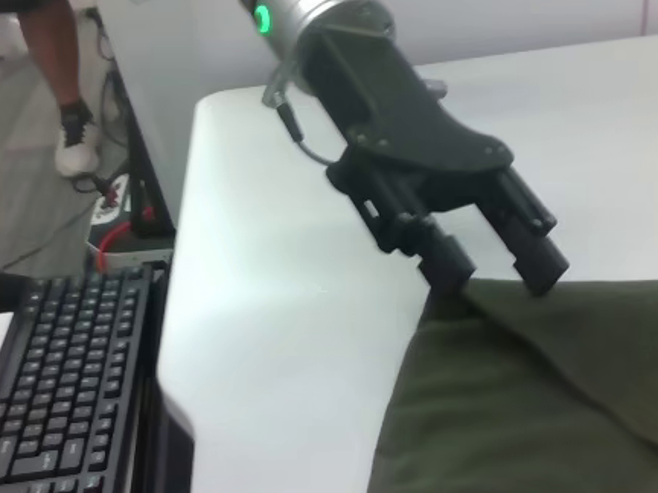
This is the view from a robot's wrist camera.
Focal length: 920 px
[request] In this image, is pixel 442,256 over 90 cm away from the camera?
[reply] No.
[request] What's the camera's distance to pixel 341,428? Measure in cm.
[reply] 43.6 cm.
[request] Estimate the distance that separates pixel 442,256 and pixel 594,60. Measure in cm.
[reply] 37.6 cm.
